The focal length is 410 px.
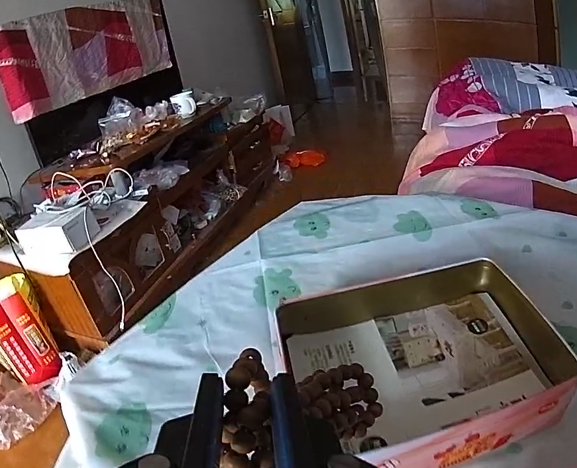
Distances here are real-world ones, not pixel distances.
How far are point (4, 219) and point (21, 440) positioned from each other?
749 mm

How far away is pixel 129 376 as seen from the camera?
0.312 metres

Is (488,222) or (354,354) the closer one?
(354,354)

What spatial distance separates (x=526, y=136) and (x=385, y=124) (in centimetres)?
248.7

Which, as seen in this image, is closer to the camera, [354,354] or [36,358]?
[354,354]

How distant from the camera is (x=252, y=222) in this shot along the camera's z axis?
6.084 ft

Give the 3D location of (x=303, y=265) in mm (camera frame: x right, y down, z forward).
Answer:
(16, 33, 429)

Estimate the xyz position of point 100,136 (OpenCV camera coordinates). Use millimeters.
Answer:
(-717, -396, 1438)

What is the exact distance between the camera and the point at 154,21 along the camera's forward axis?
1.639 m

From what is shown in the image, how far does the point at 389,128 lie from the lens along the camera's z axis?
304.2 cm

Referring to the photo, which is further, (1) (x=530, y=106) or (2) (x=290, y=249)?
(1) (x=530, y=106)

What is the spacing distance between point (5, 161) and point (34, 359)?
0.703 metres

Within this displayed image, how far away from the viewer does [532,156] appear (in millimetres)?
751

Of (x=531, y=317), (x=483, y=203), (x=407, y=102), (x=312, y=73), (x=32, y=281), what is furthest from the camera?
(x=312, y=73)

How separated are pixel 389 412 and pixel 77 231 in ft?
3.177

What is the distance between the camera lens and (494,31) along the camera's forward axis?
95.19 inches

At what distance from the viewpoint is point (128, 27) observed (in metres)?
1.491

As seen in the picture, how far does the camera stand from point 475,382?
0.891 ft

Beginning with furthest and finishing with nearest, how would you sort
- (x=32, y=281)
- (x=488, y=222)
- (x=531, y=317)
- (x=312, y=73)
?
(x=312, y=73) → (x=32, y=281) → (x=488, y=222) → (x=531, y=317)

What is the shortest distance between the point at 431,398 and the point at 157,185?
1.227 meters

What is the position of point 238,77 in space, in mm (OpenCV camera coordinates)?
(-313, -1074, 2621)

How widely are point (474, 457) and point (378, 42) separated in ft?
10.408

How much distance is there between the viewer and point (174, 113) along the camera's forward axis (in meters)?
1.530
